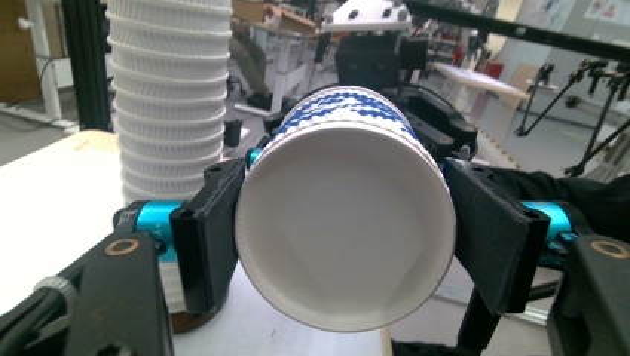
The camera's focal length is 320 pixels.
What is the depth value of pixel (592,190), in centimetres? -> Depth: 39.0 centimetres.
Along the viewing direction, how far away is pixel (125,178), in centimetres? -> About 24.2 centimetres.
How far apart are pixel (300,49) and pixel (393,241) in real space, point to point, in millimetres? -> About 3072 millimetres.
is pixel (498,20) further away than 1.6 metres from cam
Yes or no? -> No
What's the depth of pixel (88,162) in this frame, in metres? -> Depth: 0.522 metres.
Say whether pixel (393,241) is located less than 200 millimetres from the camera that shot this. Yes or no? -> Yes
